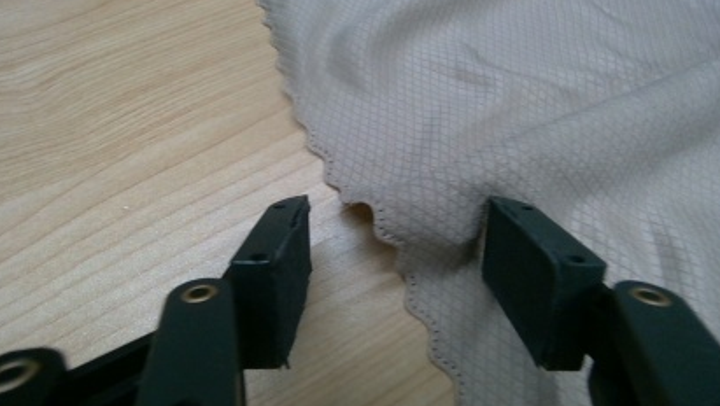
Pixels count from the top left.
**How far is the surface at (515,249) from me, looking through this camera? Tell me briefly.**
It's 7.8 centimetres away.

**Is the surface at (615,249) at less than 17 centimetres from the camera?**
Yes.

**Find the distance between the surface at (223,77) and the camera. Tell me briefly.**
It's about 14.5 centimetres away.

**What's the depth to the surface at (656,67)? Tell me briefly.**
Depth: 14.4 centimetres.

